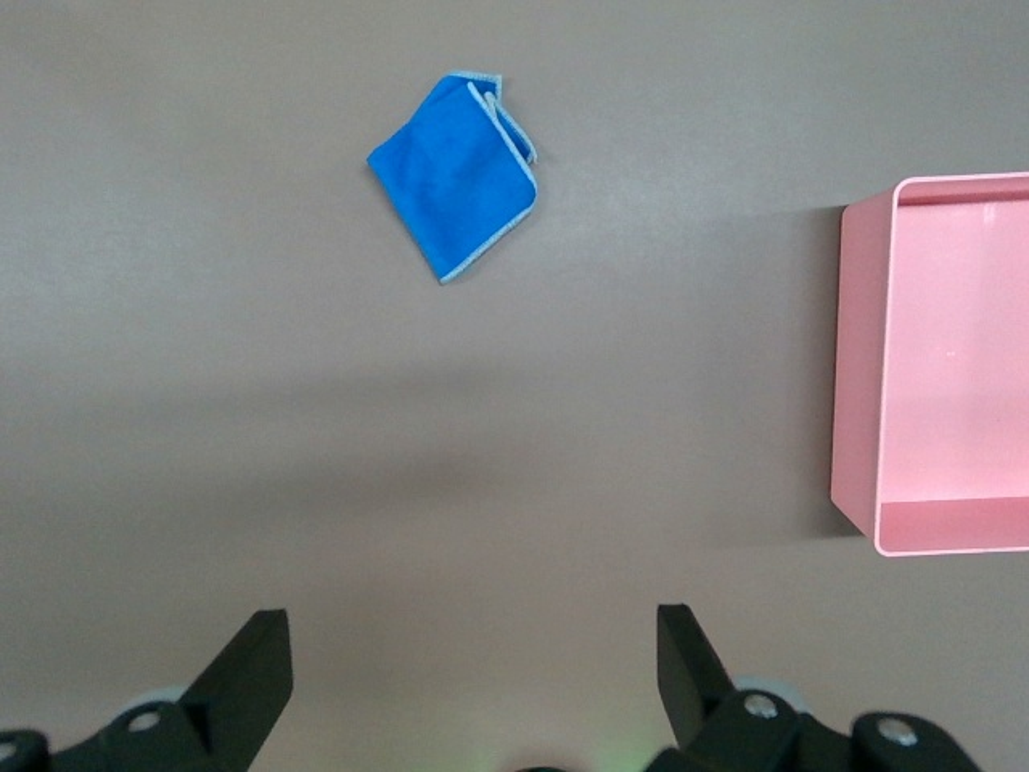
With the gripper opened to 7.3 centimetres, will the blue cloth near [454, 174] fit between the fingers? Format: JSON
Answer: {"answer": false}
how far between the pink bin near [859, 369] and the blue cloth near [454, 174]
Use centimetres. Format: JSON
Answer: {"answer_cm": 41.3}
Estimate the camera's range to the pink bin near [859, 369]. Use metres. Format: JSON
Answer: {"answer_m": 0.565}
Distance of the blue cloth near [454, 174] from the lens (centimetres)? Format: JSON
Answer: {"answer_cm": 57.5}
